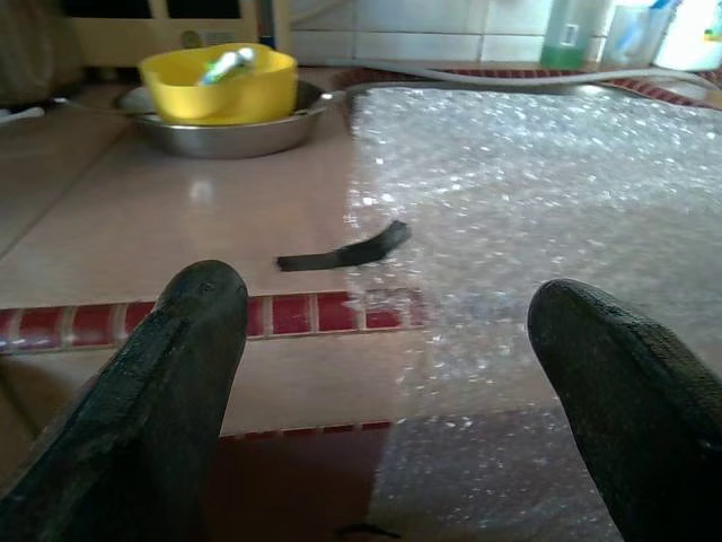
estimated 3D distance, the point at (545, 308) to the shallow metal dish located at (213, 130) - 281 millimetres.
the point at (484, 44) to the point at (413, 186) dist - 567 millimetres.
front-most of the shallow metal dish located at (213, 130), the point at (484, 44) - The shallow metal dish located at (213, 130).
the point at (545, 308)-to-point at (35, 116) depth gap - 301 millimetres.
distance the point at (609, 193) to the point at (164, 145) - 302 millimetres.
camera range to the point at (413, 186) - 248 millimetres.
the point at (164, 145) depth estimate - 337 millimetres.
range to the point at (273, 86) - 328 millimetres.
